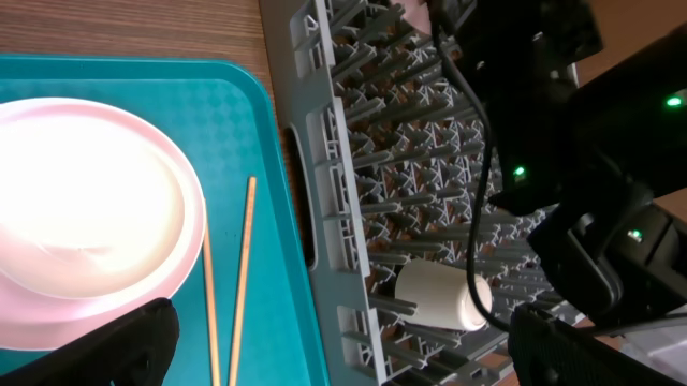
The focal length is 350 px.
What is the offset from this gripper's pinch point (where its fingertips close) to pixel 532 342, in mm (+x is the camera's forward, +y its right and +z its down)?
(-11, 47, 3)

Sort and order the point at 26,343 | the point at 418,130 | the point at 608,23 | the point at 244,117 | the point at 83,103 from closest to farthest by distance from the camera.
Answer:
the point at 26,343 < the point at 83,103 < the point at 244,117 < the point at 418,130 < the point at 608,23

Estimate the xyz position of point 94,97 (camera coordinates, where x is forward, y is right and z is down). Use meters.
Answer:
(0.295, -0.213, -0.083)

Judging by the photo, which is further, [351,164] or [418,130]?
[418,130]

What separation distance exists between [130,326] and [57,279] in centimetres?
25.7

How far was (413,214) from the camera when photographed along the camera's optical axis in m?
0.442

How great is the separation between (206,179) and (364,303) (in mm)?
189

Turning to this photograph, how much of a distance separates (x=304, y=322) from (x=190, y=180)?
0.607 feet

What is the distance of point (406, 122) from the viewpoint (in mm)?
457

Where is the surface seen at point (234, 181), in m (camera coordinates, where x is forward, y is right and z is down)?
(0.350, -0.110, -0.012)

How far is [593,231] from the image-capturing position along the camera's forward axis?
0.206 meters

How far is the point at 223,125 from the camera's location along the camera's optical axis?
0.349 m

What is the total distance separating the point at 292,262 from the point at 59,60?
0.863 feet

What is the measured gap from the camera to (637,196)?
0.190m

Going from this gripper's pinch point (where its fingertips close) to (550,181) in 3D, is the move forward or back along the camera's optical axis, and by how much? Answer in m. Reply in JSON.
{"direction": "forward", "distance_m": 0.121}

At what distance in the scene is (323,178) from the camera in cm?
34.1

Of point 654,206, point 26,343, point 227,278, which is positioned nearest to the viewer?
point 654,206

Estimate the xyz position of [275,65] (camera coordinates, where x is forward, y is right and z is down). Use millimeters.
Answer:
(375, -74, -138)

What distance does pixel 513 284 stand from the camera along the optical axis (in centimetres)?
55.3

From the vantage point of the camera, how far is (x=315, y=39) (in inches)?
12.65

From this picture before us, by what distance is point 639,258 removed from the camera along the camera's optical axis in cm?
19.8

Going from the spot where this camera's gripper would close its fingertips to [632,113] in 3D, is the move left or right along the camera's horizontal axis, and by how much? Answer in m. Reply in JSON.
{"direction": "right", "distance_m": 0.148}

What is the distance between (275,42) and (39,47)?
0.200 m

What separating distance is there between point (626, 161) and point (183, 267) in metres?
0.325

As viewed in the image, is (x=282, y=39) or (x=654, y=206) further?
(x=282, y=39)

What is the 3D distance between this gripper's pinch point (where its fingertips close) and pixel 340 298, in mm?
250

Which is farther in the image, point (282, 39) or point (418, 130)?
point (418, 130)
